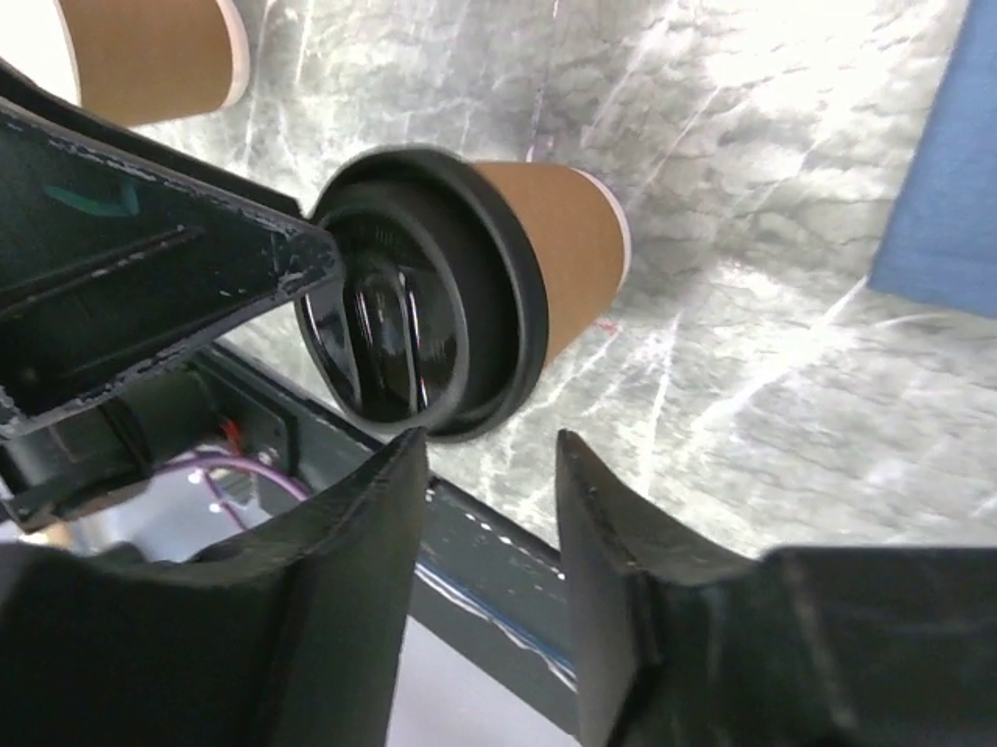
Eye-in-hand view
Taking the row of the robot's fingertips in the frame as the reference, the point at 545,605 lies below it.
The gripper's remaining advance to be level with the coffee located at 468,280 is 31 mm.
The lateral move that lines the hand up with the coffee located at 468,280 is 5 mm to the left.
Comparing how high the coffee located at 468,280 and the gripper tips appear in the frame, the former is higher.
